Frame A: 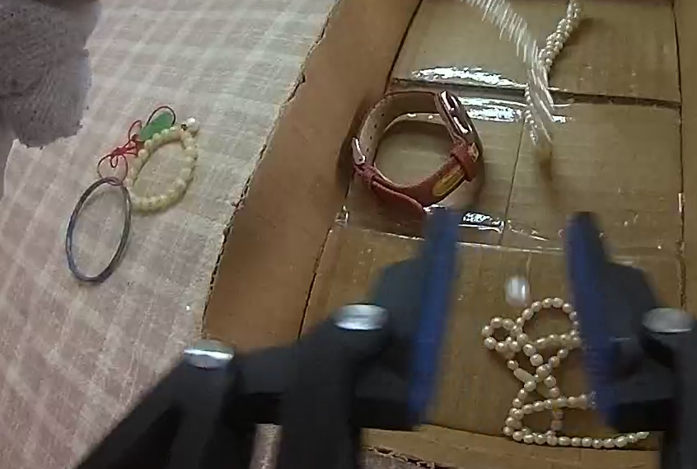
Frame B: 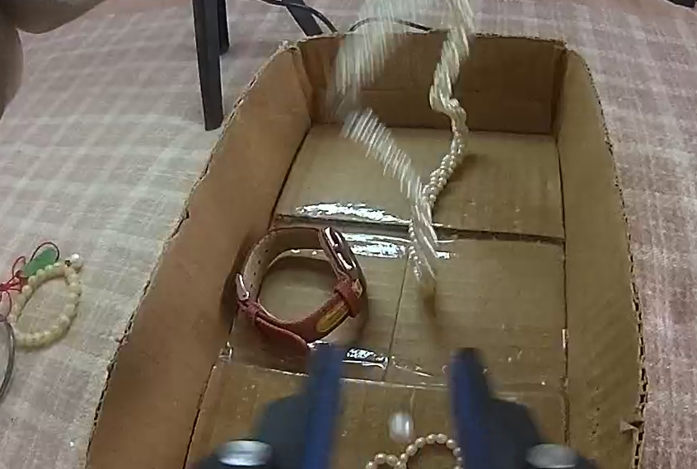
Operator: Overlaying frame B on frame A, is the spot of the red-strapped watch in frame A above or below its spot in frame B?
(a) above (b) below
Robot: a
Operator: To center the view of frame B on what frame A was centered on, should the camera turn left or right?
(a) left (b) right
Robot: a
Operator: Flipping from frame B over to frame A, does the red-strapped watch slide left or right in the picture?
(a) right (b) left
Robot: a
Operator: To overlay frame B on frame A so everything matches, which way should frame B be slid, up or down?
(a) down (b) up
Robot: b
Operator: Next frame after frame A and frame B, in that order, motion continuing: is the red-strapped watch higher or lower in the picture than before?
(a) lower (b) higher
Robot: a
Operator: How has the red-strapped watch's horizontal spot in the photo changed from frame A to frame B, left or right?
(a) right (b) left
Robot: b
